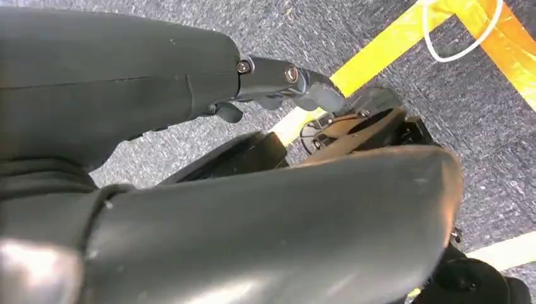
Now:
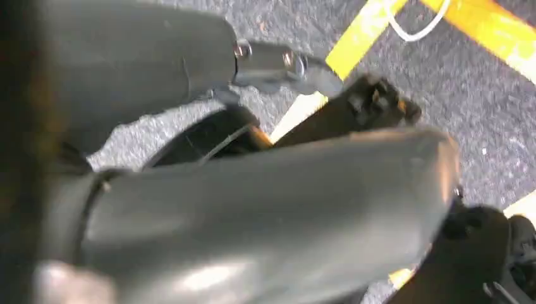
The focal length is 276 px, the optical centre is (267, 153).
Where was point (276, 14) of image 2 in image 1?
[306, 3]
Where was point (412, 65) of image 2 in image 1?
[434, 88]
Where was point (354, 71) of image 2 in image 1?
[373, 81]
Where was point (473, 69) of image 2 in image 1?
[494, 106]
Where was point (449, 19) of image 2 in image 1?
[484, 49]
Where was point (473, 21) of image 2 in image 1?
[508, 57]
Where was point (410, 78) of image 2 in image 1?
[429, 101]
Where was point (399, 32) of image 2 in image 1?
[430, 50]
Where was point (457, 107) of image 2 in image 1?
[468, 140]
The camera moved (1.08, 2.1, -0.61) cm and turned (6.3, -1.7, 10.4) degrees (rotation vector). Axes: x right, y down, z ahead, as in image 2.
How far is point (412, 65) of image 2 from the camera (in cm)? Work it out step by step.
Match in image 1: (434, 88)
Lens distortion: small
Without the rotation = (434, 88) rotated by (-6.3, 1.7, -10.4) degrees = (429, 89)
Parallax in y = 89 - 65 = 24 px
Pixels from centre = 89 - 153 = -64 px
Depth = (focal length * move down - pixels from centre * move ahead) / parallax = (276 * 2.1 - (-64) * (-0.61)) / 24 = (579.6 - 39.04) / 24 = 540.56 / 24 = 22.5 cm
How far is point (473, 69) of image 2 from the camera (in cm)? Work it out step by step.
Match in image 1: (494, 106)
Lens distortion: small
Without the rotation = (494, 106) rotated by (-6.3, 1.7, -10.4) degrees = (493, 95)
Parallax in y = 95 - 69 = 26 px
Pixels from centre = 95 - 153 = -58 px
Depth = (focal length * move down - pixels from centre * move ahead) / parallax = (276 * 2.1 - (-58) * (-0.61)) / 26 = (579.6 - 35.38) / 26 = 544.22 / 26 = 20.9 cm
